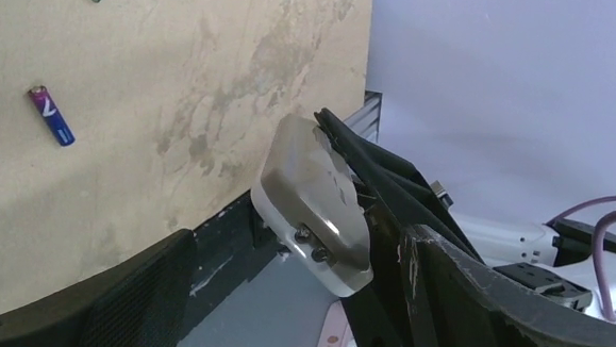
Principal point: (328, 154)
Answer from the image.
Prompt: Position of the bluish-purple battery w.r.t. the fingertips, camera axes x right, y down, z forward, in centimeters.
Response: (-17.0, -4.9, 14.4)

